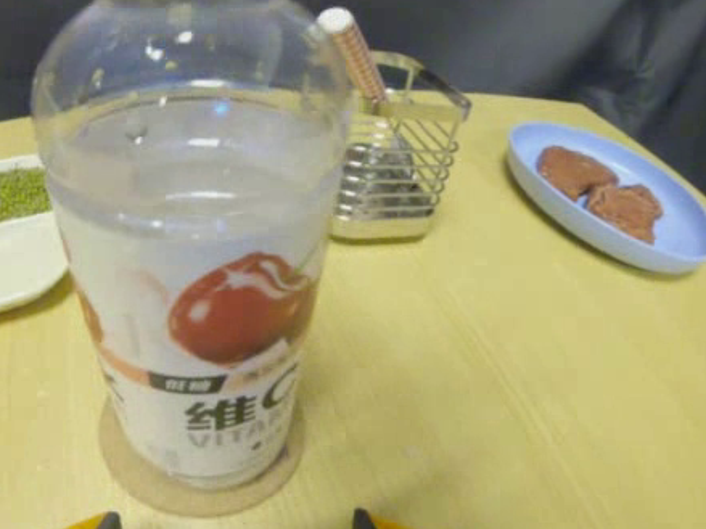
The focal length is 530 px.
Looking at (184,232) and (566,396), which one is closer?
(184,232)

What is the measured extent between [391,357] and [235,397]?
13.1cm

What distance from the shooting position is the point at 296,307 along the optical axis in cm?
11.0

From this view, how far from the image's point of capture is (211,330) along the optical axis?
0.100 m

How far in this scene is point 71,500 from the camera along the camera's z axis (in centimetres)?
15.5

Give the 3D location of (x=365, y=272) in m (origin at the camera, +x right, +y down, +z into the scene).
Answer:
(0.007, 0.005, 0.284)

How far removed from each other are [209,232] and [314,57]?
0.038 meters

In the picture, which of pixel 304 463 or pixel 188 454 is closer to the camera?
pixel 188 454

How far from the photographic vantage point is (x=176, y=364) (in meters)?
0.106

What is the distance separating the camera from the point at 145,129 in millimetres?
73

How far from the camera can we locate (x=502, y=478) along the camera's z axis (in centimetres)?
20.4

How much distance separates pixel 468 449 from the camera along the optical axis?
0.212 metres

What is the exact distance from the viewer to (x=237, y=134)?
0.078 metres

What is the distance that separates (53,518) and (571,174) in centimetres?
44.0

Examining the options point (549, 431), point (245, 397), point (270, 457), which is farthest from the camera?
point (549, 431)

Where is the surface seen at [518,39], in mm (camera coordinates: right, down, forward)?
(239, -358, 645)

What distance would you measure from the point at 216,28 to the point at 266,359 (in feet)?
0.259

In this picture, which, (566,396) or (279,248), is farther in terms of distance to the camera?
(566,396)

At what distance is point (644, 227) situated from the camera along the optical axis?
379mm

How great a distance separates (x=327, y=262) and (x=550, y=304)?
13.5cm

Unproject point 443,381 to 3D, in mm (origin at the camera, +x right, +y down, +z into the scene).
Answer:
(43, 61, 238)

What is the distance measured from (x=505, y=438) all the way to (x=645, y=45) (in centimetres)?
84.9

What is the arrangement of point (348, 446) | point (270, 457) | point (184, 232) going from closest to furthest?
point (184, 232), point (270, 457), point (348, 446)
